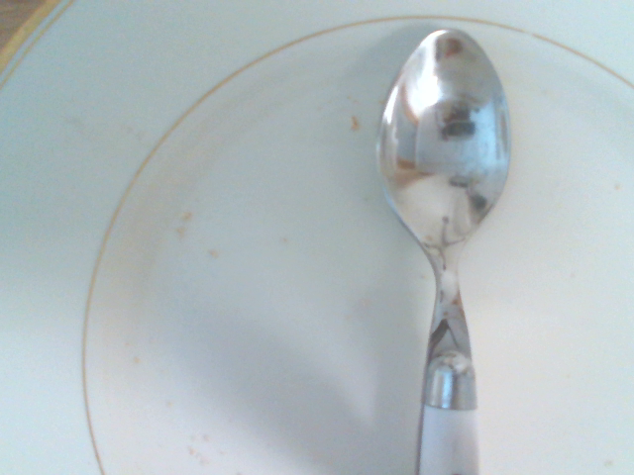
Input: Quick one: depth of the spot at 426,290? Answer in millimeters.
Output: Looks like 157 millimeters.
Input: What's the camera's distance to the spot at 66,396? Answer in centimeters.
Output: 14.9 centimeters, roughly.
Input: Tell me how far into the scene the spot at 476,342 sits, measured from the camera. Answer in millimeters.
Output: 153 millimeters or so.
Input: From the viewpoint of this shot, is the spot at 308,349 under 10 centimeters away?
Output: No.
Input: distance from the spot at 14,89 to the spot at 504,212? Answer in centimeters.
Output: It comes to 12.9 centimeters.
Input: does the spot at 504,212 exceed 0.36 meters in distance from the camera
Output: No.
